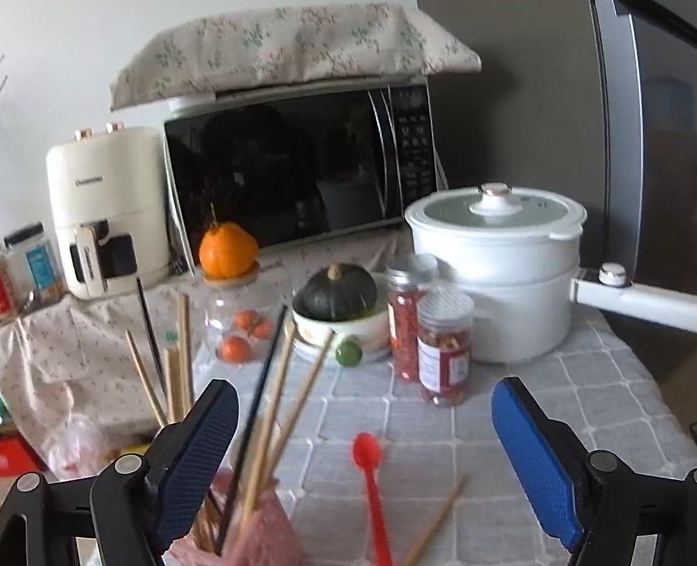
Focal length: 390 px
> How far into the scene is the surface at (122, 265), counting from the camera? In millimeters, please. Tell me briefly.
Close to 592 mm.
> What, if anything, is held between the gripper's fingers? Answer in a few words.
Nothing; the gripper is open.
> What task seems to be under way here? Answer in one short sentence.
The gripper seems to be tidying utensils on the table, perhaps putting chopsticks into a holder.
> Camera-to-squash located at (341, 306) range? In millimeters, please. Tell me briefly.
486 mm or so.
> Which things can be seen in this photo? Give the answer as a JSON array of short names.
["microwave", "floral cloth", "air fryer", "white pot with lid", "orange fruit", "glass jar", "green squash", "bowl", "spice jars", "red spoon", "chopsticks", "pink holder", "checked tablecloth", "fridge", "robot gripper"]
